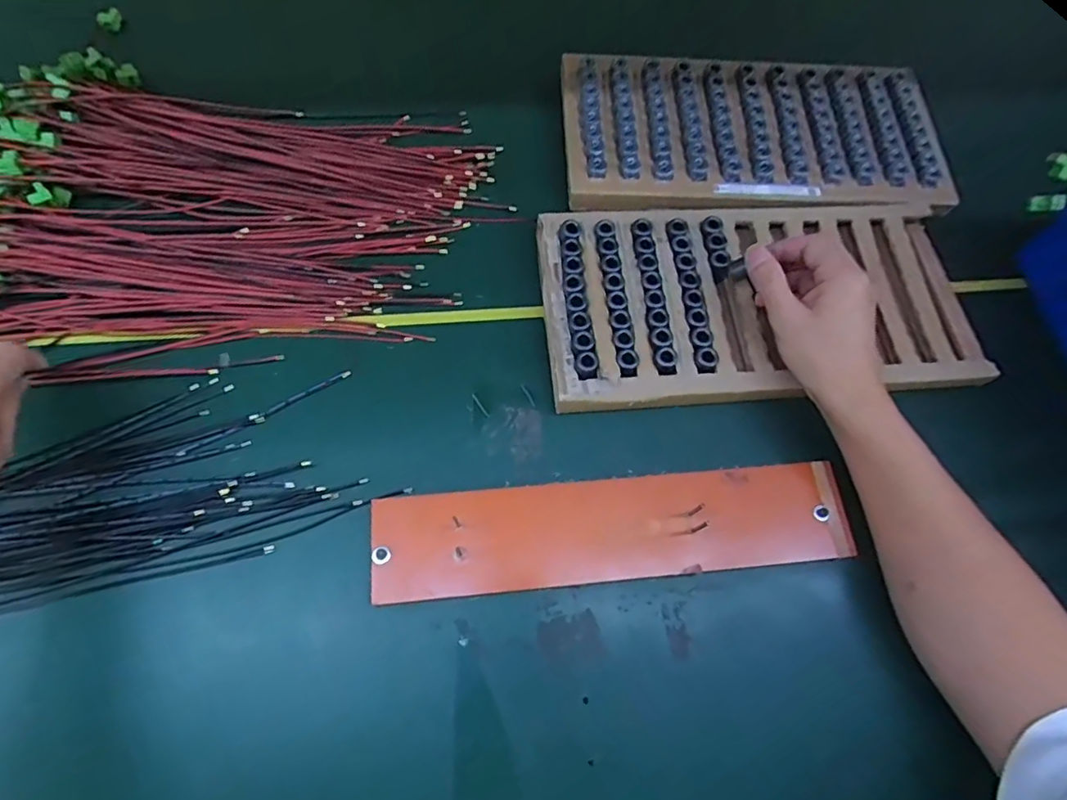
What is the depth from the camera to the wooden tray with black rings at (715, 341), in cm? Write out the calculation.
Edge pixels: (544, 324), (957, 295)
Real size parallel to the image plane ≈ 34.1 cm
Size in the image = √((957 - 544)² + (324 - 295)²) = 414 px
Focal length ≈ 580 px
Depth = focal length × real size / size in the image = 580 × 34.1 / 414 = 47.8 cm
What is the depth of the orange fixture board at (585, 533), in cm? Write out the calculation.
Edge pixels: (369, 556), (845, 509)
Real size parallel to the image plane ≈ 34.4 cm
Size in the image = √((845 - 369)² + (556 - 509)²) = 478 px
Depth = focal length × real size / size in the image = 580 × 34.4 / 478 = 41.7 cm
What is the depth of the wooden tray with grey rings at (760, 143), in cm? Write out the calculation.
Edge pixels: (563, 131), (938, 136)
Real size parallel to the image plane ≈ 35.8 cm
Size in the image = √((938 - 563)² + (136 - 131)²) = 375 px
Depth = focal length × real size / size in the image = 580 × 35.8 / 375 = 55.4 cm
